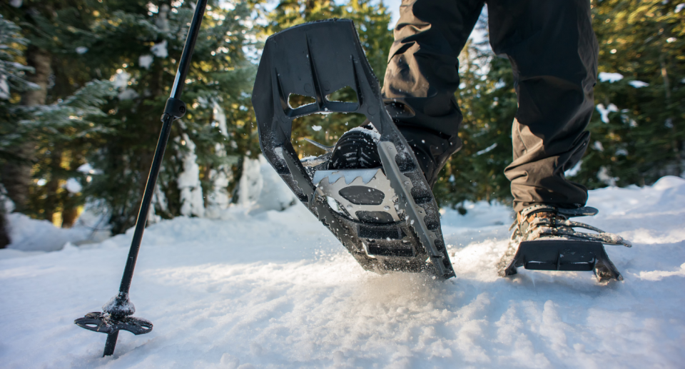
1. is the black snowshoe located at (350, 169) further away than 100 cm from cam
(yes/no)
no
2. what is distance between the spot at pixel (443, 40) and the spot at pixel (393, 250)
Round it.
about 46 cm
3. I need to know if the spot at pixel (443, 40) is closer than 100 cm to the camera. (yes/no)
yes
